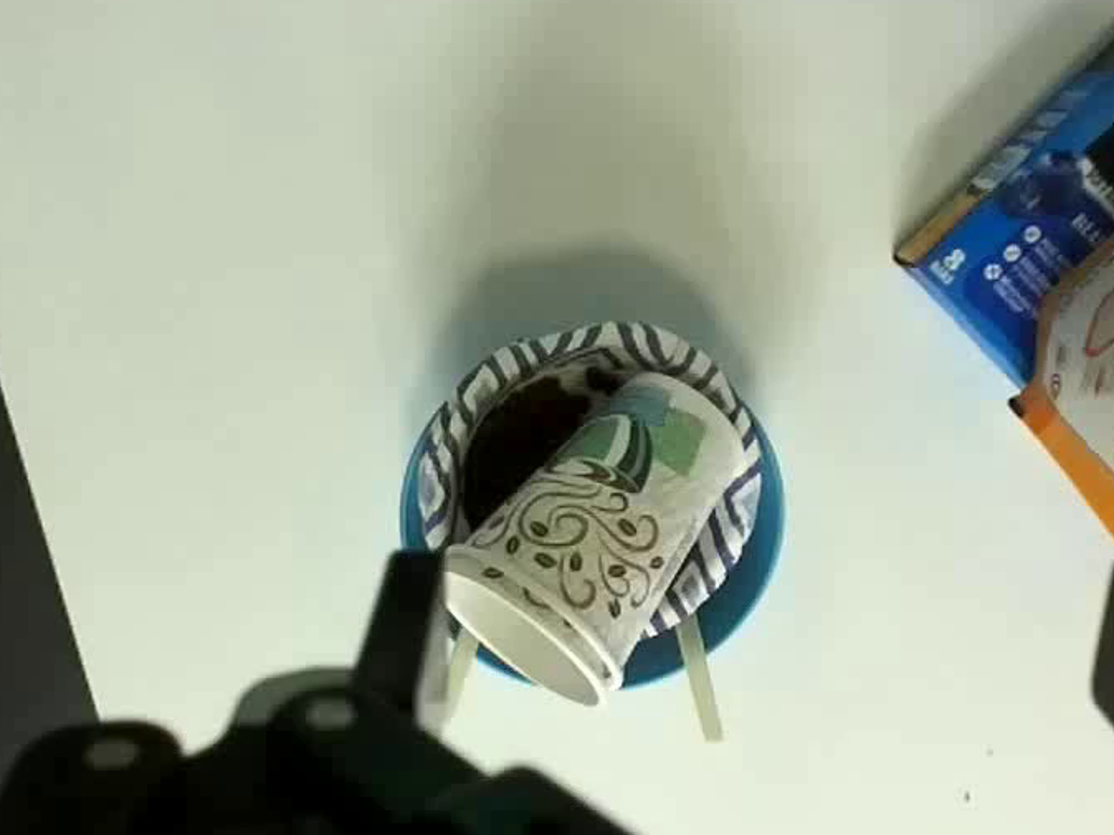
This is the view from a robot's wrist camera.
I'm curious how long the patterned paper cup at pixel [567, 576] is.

13.5 cm

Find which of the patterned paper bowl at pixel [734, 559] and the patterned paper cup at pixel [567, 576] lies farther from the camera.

the patterned paper bowl

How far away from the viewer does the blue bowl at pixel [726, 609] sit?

57.3 cm

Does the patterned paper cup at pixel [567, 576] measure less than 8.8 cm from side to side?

yes

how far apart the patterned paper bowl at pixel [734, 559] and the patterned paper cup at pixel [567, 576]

11.7 cm

